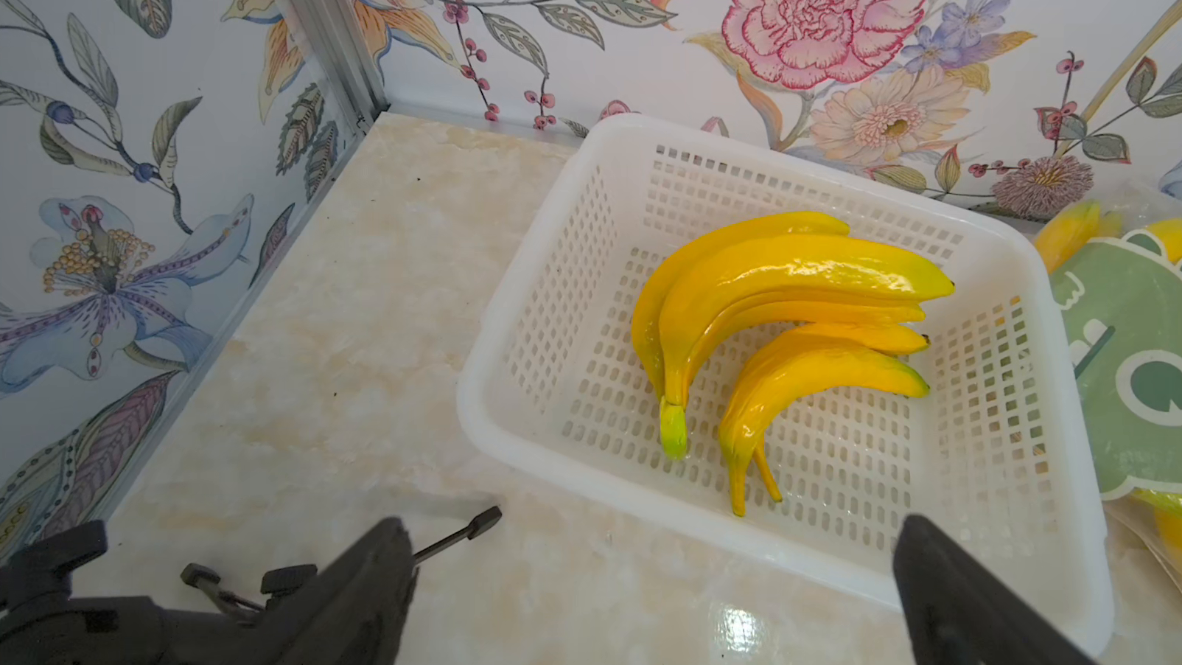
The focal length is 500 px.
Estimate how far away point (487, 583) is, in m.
0.309
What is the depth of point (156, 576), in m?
0.292
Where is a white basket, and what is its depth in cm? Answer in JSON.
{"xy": [798, 554], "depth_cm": 24.1}
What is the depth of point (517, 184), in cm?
48.4
